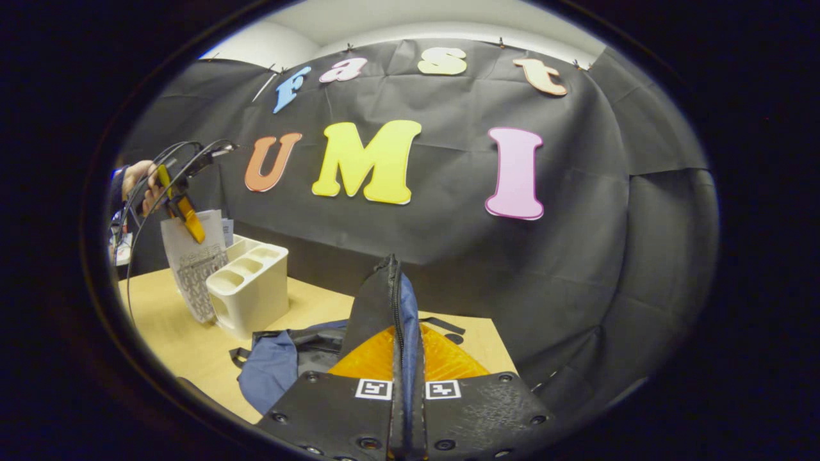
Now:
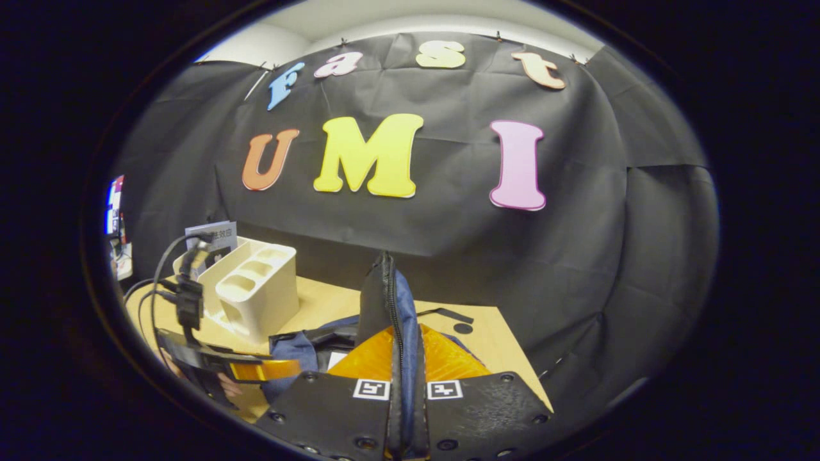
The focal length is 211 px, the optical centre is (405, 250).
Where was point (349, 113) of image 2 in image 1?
[350, 118]
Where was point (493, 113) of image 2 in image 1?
[492, 120]
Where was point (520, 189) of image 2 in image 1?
[517, 198]
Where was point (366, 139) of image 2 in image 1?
[365, 145]
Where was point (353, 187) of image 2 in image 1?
[350, 192]
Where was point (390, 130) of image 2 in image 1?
[388, 137]
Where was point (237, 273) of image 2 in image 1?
[228, 269]
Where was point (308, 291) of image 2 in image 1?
[299, 292]
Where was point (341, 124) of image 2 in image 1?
[341, 129]
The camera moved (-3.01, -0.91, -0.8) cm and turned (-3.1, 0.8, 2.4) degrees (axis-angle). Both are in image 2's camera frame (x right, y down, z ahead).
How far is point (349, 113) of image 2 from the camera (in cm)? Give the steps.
In image 1: (350, 118)
Lens distortion: too large to triangulate
Depth ≈ 58.0 cm
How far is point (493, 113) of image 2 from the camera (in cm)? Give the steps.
In image 1: (492, 120)
Lens distortion: too large to triangulate
Depth ≈ 47.9 cm
